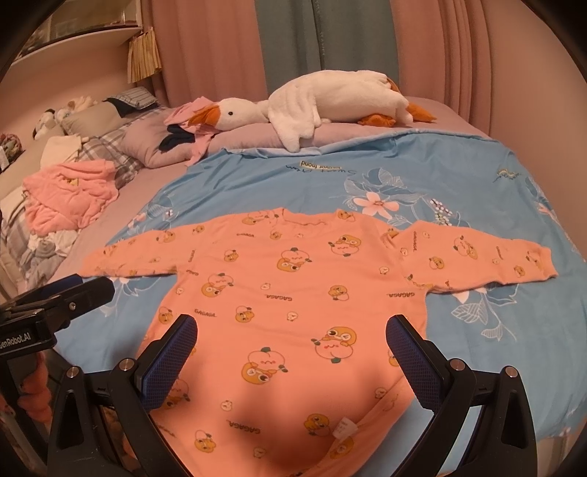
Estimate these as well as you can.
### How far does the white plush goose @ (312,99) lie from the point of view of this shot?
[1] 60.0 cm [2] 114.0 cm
1

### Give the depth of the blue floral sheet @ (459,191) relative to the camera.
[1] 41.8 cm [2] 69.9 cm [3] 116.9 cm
1

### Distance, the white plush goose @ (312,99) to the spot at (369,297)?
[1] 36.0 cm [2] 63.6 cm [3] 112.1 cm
2

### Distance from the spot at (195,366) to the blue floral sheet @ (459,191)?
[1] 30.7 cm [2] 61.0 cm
2

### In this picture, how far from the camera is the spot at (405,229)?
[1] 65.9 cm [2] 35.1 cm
2

